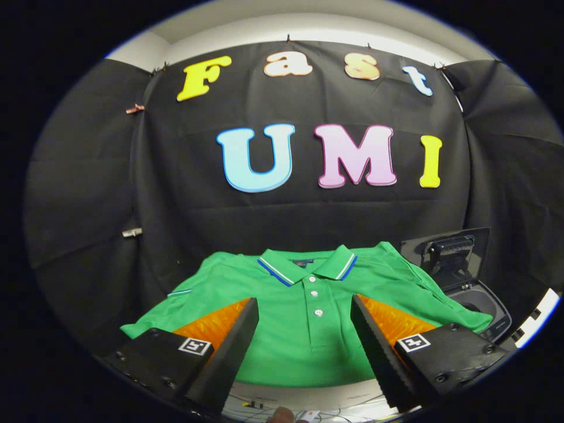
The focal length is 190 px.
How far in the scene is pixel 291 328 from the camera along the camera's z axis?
0.592 ft

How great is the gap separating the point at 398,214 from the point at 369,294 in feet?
2.522

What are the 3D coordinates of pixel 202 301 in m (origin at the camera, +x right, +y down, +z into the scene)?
(-0.120, 0.146, 0.236)

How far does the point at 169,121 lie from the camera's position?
30.44 inches

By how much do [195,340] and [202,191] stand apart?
87.7cm

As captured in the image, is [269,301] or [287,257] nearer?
[269,301]

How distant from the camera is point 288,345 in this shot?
155mm

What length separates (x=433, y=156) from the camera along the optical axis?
2.457ft

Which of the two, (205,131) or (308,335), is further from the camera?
(205,131)

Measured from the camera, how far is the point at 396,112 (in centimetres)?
72.4

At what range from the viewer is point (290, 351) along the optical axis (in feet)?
0.478

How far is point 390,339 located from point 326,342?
11.7 centimetres

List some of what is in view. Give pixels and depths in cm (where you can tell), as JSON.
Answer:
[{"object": "washing machine", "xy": [482, 308]}, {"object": "green polo shirt", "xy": [288, 329], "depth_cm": 18.0}]

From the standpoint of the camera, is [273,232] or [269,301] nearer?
[269,301]

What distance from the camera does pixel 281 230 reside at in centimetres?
88.4

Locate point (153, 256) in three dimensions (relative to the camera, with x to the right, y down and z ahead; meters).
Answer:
(-0.728, 0.272, 0.876)

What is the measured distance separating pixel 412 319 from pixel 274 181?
31.33 inches

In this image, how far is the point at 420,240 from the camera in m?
0.411
